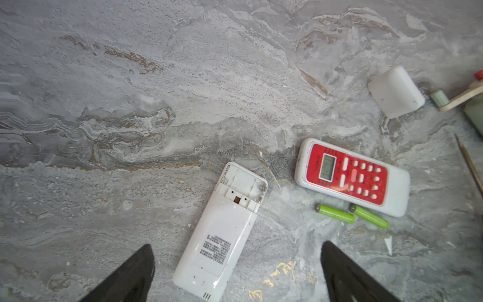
1. If the gripper moved sideways into the red-faced white remote control, which side of the gripper, right or left, would trail behind the contact, as the camera sees it?
left
2. If the camera image were accidentally flipped horizontally twice, which side of the gripper would the white casing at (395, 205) be on, left or right?
right
3. From the middle of the image, which direction, left or right, should a sideways sweep go so that it reaches the border having never met the white casing?
left
